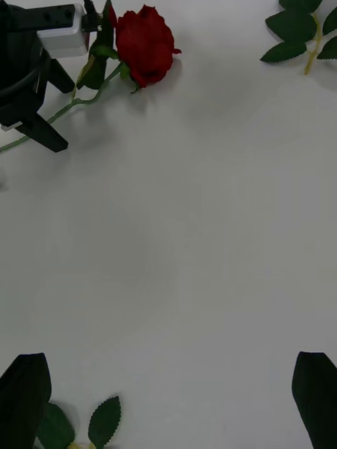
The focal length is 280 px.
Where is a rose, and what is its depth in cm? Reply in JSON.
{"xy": [144, 42], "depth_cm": 28.9}
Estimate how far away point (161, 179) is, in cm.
31.0
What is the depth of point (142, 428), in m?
0.255
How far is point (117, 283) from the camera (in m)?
0.296
